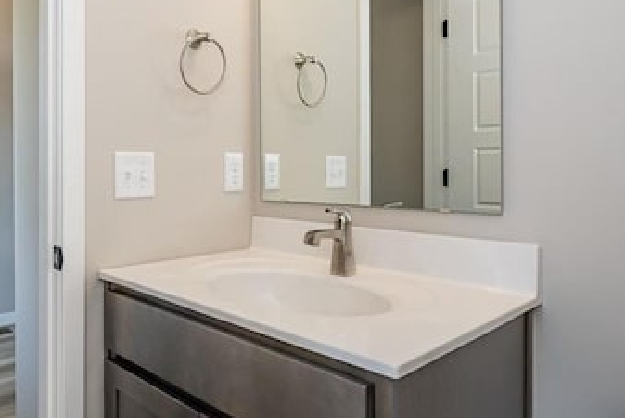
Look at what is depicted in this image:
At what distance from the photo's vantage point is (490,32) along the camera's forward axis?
123 cm

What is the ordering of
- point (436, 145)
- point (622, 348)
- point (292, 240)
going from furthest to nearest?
point (292, 240) → point (436, 145) → point (622, 348)

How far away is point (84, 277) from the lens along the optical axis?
4.14ft

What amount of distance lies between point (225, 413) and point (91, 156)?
691 millimetres

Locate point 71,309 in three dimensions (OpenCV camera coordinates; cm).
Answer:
(-60, 25, 124)

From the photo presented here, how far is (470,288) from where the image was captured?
1241mm

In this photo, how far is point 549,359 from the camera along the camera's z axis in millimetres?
1200

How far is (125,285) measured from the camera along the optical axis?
123cm

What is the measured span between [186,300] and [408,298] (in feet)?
1.54

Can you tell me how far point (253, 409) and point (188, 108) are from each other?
33.9 inches

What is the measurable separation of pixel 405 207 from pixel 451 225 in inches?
5.1

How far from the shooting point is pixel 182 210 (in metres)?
1.48

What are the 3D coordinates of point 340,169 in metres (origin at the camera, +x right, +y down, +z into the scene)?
(0.07, -0.12, 1.56)

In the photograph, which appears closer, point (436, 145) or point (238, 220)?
point (436, 145)

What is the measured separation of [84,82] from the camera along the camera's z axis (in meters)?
1.22

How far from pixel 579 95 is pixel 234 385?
89cm

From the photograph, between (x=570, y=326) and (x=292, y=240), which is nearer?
(x=570, y=326)

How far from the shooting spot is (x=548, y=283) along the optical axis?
119cm

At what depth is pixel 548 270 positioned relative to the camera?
1.19 m

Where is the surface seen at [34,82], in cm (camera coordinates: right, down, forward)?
(-99, -45, 170)

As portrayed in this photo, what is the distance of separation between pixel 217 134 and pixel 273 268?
0.44 m

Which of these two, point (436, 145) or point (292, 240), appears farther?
point (292, 240)

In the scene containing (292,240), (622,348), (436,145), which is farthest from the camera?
(292,240)
